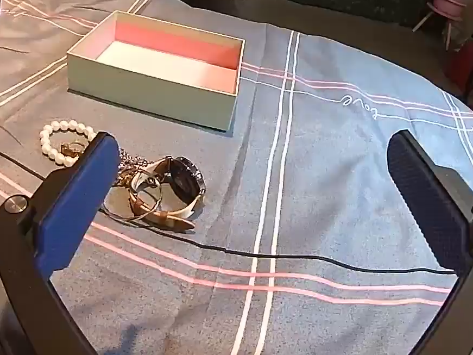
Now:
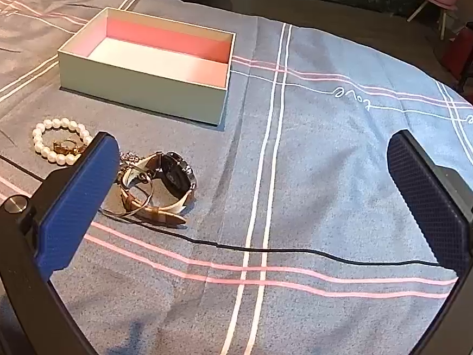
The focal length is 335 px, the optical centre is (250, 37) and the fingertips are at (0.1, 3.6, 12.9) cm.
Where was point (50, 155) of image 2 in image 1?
[57, 157]
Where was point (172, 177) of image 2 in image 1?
[181, 182]
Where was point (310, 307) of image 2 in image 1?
[318, 313]
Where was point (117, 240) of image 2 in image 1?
[124, 244]
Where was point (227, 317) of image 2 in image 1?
[236, 322]
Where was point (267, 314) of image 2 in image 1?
[276, 320]
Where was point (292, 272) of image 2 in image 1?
[301, 278]
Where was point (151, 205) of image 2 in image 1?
[159, 210]
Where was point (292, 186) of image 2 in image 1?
[300, 194]
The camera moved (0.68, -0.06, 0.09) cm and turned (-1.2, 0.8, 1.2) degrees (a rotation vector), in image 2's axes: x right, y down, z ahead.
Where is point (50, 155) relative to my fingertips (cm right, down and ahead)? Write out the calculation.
Same point in image 1: (57, 157)
Lens distortion: too large to triangulate
Depth ~ 24.9 cm
Right of the camera ~ -18.1 cm
Down from the camera ~ 10.7 cm
Offset = (right, down, depth) - fingertips = (-18.1, 10.7, 24.9) - (0.1, 3.6, 12.9) = (-18.2, 7.1, 12.0) cm
Would the fingertips close on that exact spot? no
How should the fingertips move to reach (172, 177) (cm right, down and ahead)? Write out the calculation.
Same point in image 1: (181, 182)
Lens distortion: too large to triangulate
Depth ~ 26.4 cm
Right of the camera ~ -6.7 cm
Down from the camera ~ 12.1 cm
Offset = (right, down, depth) - fingertips = (-6.7, 12.1, 26.4) - (0.1, 3.6, 12.9) = (-6.8, 8.5, 13.5) cm
Would the fingertips close on that exact spot? no
